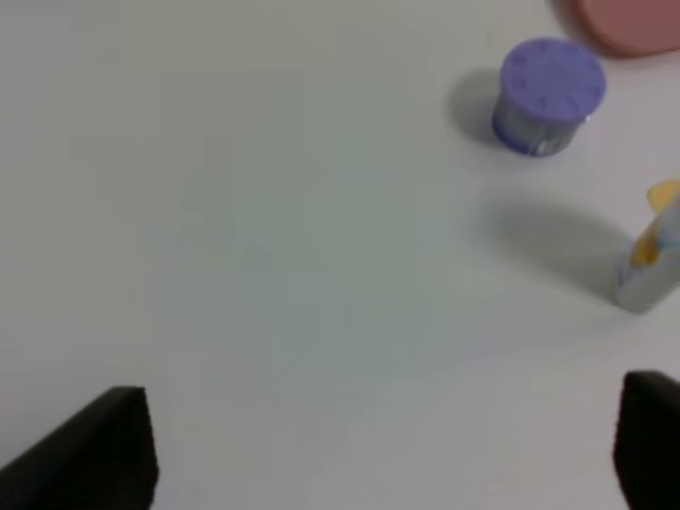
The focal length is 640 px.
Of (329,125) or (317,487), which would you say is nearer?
(317,487)

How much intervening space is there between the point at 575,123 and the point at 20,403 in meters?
0.408

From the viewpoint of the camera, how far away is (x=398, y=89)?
52.0 centimetres

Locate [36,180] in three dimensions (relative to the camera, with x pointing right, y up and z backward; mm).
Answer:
(-219, 51, -472)

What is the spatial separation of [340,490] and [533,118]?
0.281 meters

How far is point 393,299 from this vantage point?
0.429 meters

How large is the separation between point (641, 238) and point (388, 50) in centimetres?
25.5

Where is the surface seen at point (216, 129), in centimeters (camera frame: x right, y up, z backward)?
(-9.4, 9.4, -49.8)

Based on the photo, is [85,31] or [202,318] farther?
[85,31]

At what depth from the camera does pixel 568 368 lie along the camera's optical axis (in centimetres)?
40.7

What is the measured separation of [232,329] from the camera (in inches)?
16.41

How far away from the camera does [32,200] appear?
1.520 feet

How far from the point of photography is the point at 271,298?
16.84 inches

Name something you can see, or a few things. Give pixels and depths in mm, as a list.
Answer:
- can (546,96): 457 mm

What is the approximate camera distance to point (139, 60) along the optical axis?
532mm

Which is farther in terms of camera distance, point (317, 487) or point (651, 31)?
point (651, 31)

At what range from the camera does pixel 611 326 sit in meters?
0.422
